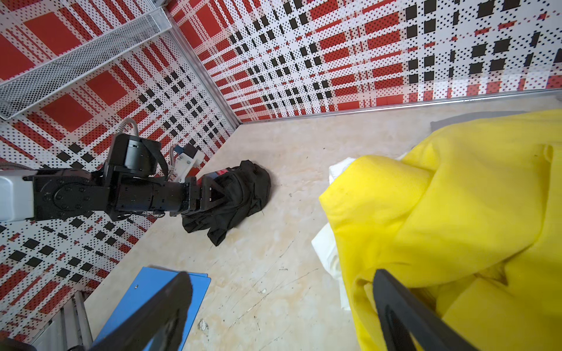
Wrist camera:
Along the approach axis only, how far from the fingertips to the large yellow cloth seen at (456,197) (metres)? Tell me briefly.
0.071 m in the pointing direction.
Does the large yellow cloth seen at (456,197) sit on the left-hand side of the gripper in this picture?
no
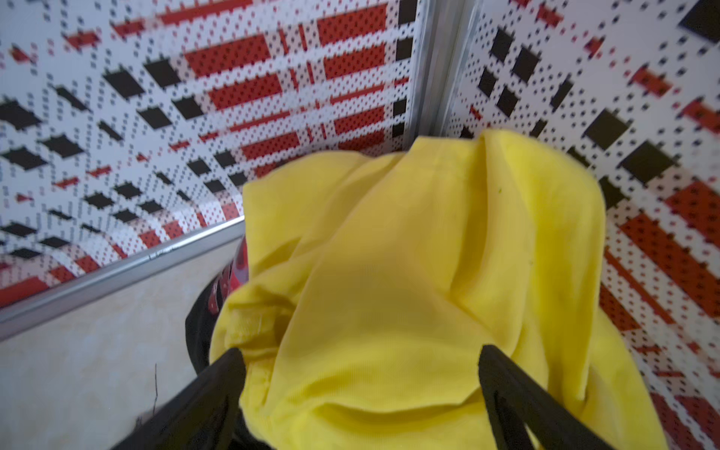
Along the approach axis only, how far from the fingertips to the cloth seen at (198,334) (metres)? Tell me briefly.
0.111 m in the pointing direction.
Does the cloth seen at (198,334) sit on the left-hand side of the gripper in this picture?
yes
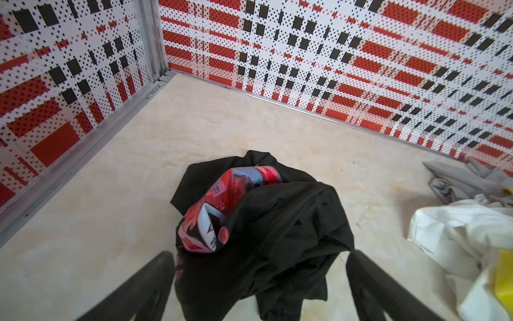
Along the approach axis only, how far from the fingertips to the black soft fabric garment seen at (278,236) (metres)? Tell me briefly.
0.064 m in the pointing direction.
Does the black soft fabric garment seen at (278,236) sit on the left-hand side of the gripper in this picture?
no
